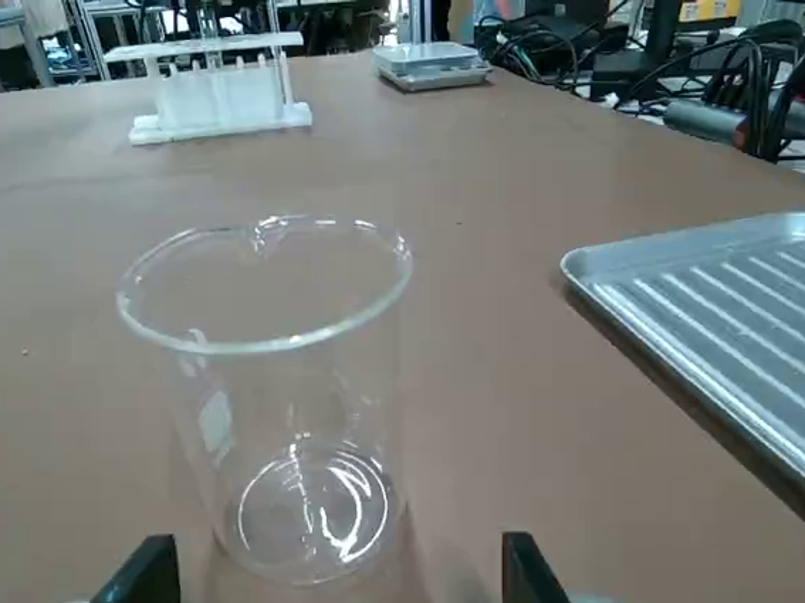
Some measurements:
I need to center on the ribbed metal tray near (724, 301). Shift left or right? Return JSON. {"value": "right"}
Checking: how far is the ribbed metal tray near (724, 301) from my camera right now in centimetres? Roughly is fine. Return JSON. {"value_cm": 30}
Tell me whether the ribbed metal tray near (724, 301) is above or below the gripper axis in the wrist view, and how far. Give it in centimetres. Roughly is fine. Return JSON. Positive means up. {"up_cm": 6}
